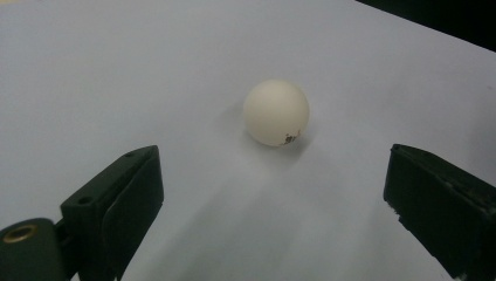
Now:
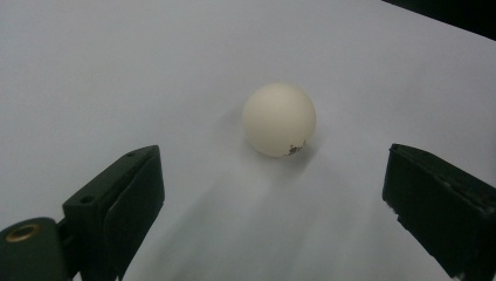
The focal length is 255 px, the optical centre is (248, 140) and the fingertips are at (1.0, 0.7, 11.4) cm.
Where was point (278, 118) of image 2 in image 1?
[275, 110]
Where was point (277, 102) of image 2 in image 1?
[274, 97]
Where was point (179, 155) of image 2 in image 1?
[181, 148]
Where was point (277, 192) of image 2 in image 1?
[275, 183]
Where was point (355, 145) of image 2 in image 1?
[346, 138]
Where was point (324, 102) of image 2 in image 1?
[317, 99]
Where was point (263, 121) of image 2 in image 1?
[262, 113]
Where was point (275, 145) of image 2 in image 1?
[273, 135]
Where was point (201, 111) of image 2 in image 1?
[203, 107]
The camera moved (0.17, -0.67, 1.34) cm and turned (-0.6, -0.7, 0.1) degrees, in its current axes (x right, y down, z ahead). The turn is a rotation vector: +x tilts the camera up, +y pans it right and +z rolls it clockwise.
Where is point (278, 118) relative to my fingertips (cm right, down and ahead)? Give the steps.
Same point in image 1: (275, 110)
Lens distortion: small
With the camera's turn undone = (275, 110) rotated by (0.6, 0.7, -0.1) degrees = (278, 107)
Shift in y = 107 - 118 = -11 px
Pixels from centre = 107 - 140 = -33 px
Depth = (focal length · move down - pixels from centre · move ahead) / shift = (255 · (-0.67) - (-33) · 1.34) / (-11) = (-170.85 - (-44.22)) / (-11) = -126.63 / (-11) = 11.5 cm
Right of the camera = (x - centre x) · depth / focal length = (278 - 248) · 11.5 / 255 = 1.4 cm
Down from the camera = (y - centre y) · depth / focal length = (118 - 140) · 11.5 / 255 = -1.0 cm
Offset = (right, down, depth) - fingertips = (1.4, -1.0, 11.5) - (1.0, 0.7, 11.4) = (0.4, -1.7, 0.1) cm
If I closed now, would that point be between the fingertips? maybe
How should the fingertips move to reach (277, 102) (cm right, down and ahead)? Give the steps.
Same point in image 1: (274, 97)
Lens distortion: small
With the camera's turn undone = (274, 97) rotated by (0.6, 0.7, -0.1) degrees = (277, 94)
Shift in y = 94 - 102 = -8 px, too small to triangulate
Estimated depth ≈ 12.5 cm
Right of the camera = (x - centre x) · depth / focal length = (277 - 248) · 12.5 / 255 = 1.4 cm
Down from the camera = (y - centre y) · depth / focal length = (102 - 140) · 12.5 / 255 = -1.9 cm
Offset = (right, down, depth) - fingertips = (1.4, -1.9, 12.5) - (1.0, 0.7, 11.4) = (0.4, -2.6, 1.1) cm
If I closed now, would that point be between the fingertips? no
